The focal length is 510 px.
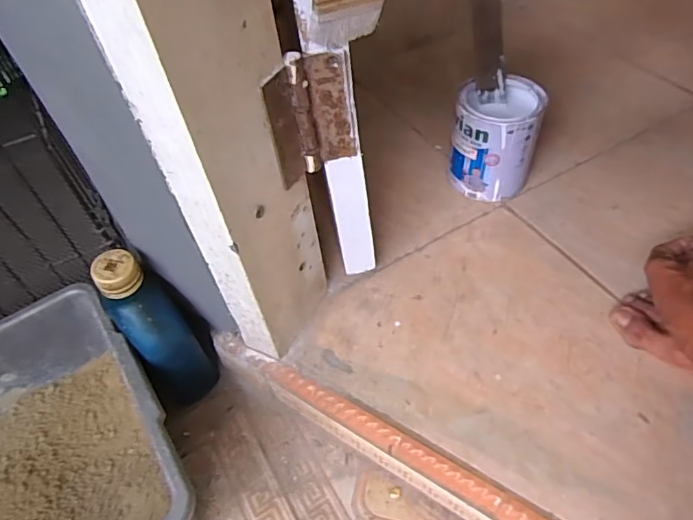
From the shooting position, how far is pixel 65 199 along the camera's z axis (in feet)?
1.654

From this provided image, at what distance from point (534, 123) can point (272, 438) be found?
0.465 meters

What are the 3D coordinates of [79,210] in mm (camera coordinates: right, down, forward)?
(-275, -50, 519)

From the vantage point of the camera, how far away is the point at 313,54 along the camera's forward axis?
0.373m

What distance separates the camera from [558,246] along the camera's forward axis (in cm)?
59.9

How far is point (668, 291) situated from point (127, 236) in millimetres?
501

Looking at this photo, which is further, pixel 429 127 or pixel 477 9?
pixel 429 127

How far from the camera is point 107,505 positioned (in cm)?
52.4

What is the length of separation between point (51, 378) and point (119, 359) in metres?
0.177

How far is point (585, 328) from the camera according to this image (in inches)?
20.75

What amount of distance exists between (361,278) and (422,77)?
17.84 inches

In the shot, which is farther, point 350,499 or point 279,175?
point 350,499

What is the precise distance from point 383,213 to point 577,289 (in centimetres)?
24.8

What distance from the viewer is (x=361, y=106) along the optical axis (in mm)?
804

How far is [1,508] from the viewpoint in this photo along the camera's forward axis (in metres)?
0.510

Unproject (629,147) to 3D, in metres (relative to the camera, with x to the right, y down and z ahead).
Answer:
(0.399, -0.158, 0.712)

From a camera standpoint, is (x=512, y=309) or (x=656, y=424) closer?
(x=656, y=424)

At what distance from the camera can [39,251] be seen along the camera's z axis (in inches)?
20.86

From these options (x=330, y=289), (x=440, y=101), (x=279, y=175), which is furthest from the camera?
(x=440, y=101)

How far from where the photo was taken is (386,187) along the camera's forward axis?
694 millimetres

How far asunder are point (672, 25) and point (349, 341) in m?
0.839

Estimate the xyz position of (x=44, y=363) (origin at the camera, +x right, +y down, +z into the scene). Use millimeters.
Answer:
(-352, 121, 589)

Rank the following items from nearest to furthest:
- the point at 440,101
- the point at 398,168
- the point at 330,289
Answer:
the point at 330,289 → the point at 398,168 → the point at 440,101
